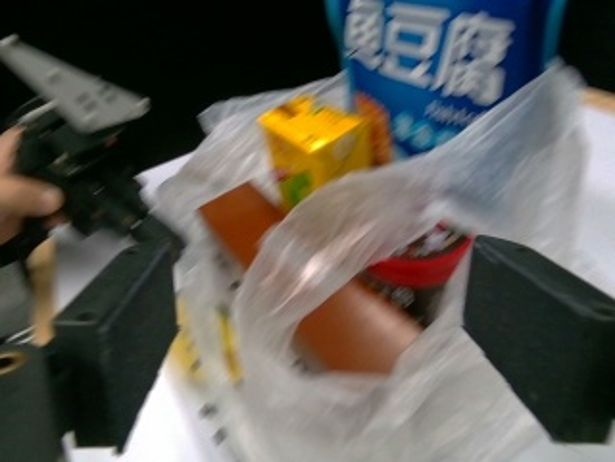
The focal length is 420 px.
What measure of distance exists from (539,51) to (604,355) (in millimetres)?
151

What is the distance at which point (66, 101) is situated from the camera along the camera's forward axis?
264 millimetres

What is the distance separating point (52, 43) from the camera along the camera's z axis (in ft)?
2.773

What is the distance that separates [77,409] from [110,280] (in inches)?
0.86

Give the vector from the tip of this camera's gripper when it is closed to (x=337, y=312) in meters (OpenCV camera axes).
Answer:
(0.012, 0.034, 0.096)

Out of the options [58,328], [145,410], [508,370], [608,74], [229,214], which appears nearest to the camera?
[58,328]

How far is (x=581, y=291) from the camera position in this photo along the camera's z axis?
7.8 centimetres

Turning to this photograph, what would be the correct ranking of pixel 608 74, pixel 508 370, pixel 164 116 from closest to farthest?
pixel 508 370, pixel 164 116, pixel 608 74

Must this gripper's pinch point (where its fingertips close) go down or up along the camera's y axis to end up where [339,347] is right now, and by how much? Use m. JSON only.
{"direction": "down", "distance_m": 0.047}

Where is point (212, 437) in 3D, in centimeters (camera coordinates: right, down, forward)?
(-5.3, 11.6, 23.1)

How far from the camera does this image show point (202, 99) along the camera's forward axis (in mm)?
1034

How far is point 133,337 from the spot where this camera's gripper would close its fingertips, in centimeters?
5.5

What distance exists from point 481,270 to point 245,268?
0.551ft

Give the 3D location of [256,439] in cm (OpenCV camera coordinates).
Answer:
(-2.6, 10.6, 21.0)

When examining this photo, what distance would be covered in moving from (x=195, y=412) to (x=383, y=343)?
0.126 metres

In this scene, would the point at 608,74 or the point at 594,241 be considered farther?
the point at 608,74

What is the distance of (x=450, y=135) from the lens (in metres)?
0.221

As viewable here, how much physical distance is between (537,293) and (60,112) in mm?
294

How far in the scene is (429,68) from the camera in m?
0.218

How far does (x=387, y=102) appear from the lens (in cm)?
25.1

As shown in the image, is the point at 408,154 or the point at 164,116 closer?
the point at 408,154

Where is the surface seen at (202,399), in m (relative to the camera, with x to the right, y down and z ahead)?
(-0.063, 0.101, 0.248)

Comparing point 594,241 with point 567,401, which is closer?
point 567,401

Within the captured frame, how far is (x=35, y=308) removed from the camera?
1.134 ft

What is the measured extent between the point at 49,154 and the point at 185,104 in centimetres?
80.0

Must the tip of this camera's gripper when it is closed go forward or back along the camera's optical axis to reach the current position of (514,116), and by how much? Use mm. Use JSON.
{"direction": "forward", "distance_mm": 69}

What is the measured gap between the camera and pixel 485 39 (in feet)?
0.621
